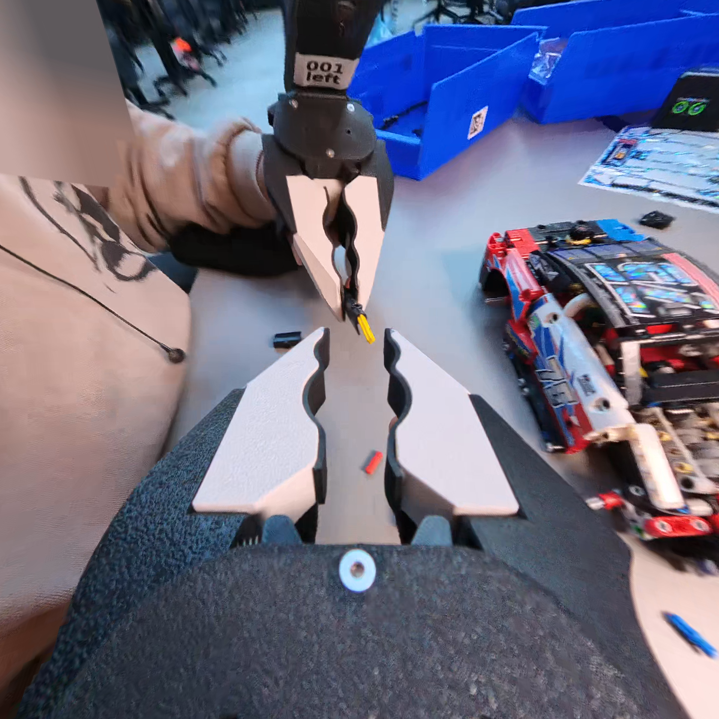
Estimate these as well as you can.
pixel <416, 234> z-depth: 34.5 cm
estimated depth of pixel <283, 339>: 26.3 cm
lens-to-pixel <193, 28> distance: 359.3 cm
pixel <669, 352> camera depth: 19.1 cm
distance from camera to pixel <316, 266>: 20.2 cm
